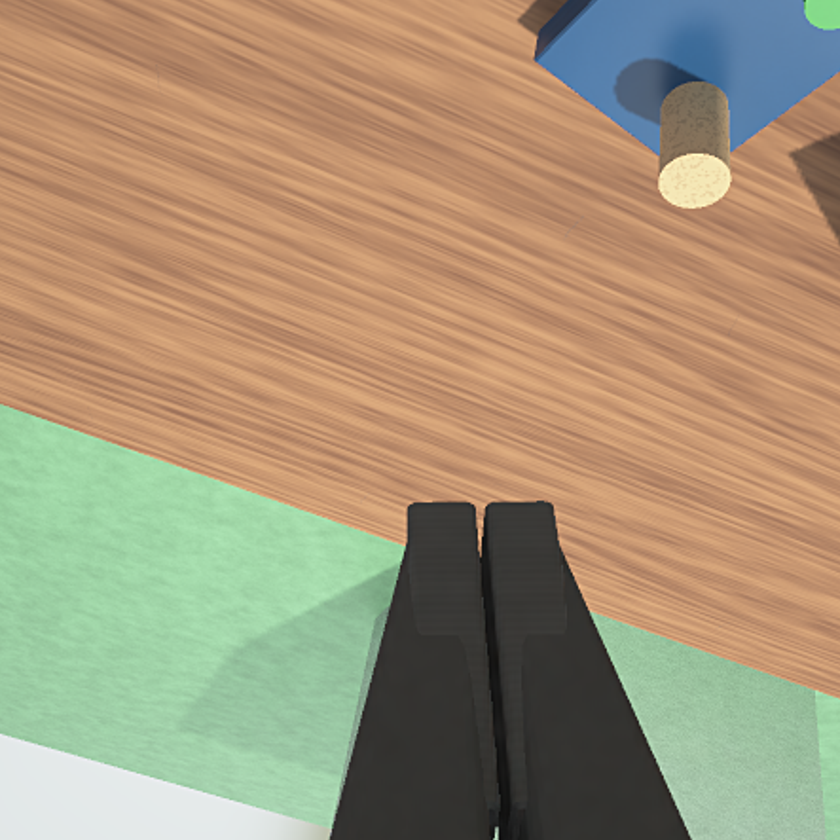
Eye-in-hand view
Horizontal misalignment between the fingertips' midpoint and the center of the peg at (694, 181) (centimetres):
3.0
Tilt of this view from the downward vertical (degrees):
55
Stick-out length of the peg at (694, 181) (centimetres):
2.1
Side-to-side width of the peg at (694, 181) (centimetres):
1.3
